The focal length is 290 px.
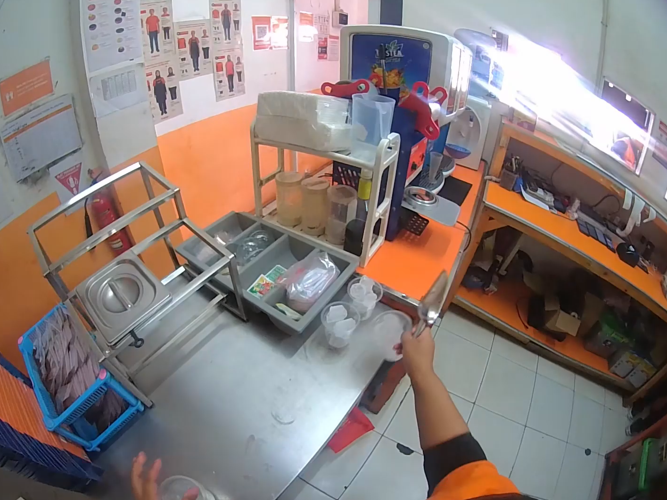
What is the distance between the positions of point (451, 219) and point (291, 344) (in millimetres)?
606

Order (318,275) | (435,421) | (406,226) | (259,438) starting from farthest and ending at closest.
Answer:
(406,226)
(318,275)
(259,438)
(435,421)

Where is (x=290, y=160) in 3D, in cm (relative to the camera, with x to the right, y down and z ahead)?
(-40.7, -87.7, 270.8)

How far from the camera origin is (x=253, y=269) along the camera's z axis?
810 mm

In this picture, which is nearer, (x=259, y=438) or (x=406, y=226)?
(x=259, y=438)

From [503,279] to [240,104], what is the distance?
2280 millimetres

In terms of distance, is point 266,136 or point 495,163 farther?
point 495,163

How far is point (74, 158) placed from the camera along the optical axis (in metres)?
0.940

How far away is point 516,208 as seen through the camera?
117.9 cm

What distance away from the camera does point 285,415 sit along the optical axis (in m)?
0.547

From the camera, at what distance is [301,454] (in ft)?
1.575

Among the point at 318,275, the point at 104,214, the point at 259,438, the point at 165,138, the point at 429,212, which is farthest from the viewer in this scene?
the point at 165,138

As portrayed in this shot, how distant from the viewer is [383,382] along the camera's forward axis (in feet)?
3.610

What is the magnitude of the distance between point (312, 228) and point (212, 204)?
162.6 cm

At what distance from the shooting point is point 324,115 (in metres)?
0.636

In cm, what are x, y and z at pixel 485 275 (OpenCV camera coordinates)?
(98.0, 15.5, 167.8)

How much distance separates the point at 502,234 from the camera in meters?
1.793

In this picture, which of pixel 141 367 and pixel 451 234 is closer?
pixel 141 367

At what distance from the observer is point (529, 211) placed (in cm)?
120.9

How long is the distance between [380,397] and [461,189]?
1.071 metres

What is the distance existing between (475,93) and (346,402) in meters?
1.635

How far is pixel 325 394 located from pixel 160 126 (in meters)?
1.621

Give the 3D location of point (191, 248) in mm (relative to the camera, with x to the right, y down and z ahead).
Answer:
(-430, -6, 808)
